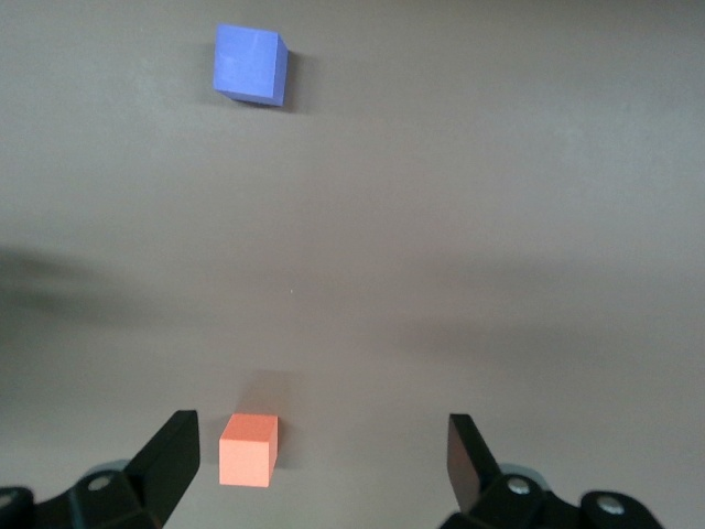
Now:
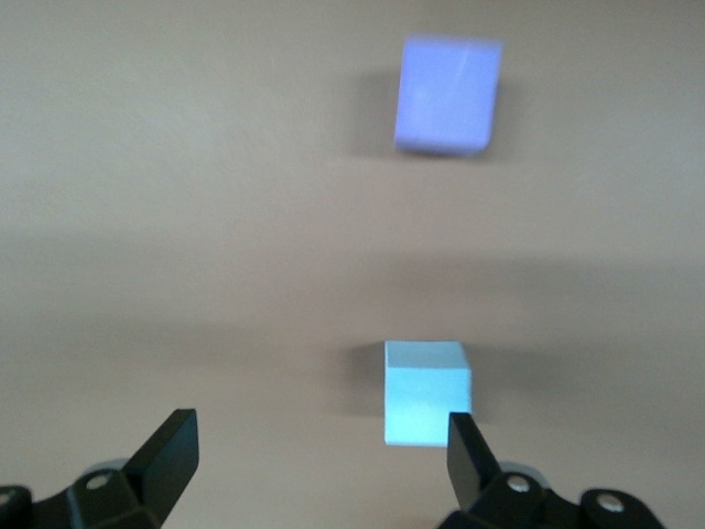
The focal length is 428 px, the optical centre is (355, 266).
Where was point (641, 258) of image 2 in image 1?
[402, 185]
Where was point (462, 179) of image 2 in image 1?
[278, 123]
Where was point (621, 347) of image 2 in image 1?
[391, 248]
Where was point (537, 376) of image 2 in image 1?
[334, 267]
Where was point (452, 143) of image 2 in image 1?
[250, 95]
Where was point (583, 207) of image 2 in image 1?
[362, 148]
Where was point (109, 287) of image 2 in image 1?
[20, 193]
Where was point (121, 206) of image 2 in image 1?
[27, 131]
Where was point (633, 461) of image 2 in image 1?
[402, 329]
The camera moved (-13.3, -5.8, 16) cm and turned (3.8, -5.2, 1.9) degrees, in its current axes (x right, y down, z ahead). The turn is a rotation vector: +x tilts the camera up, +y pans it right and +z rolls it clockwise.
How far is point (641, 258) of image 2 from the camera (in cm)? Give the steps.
Same point in image 1: (402, 185)
Lens distortion: small
Corrected for the turn = (402, 185) rotated by (-3.8, 5.2, -1.9) degrees = (439, 211)
Parallax in x = 439 - 641 = -202 px
Pixels from centre = 439 - 355 = 84 px
Depth = (focal length · move right - pixels from centre · move ahead) / parallax = (428 · (-13.3) - 84 · 16) / (-202) = (-5692.4 - 1344) / (-202) = -7036.4 / (-202) = 34.8 cm
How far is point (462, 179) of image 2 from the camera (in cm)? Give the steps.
Same point in image 1: (278, 123)
Lens distortion: small
Corrected for the turn = (278, 123) rotated by (-3.8, 5.2, -1.9) degrees = (315, 157)
Parallax in x = 315 - 462 = -147 px
Pixels from centre = 315 - 355 = -40 px
Depth = (focal length · move right - pixels from centre · move ahead) / parallax = (428 · (-13.3) - (-40) · 16) / (-147) = (-5692.4 - (-640)) / (-147) = -5052.4 / (-147) = 34.4 cm
